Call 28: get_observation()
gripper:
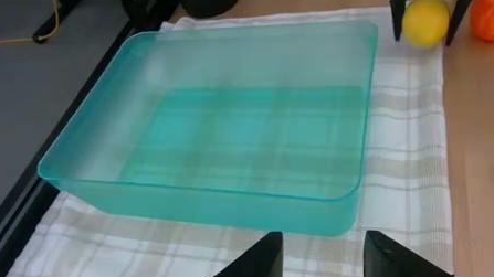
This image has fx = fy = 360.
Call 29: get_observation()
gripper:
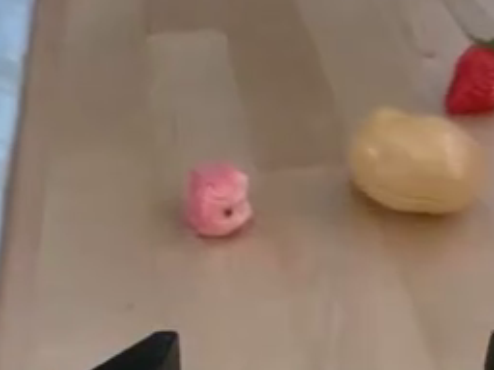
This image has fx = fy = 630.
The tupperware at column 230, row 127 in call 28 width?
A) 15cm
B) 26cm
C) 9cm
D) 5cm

B

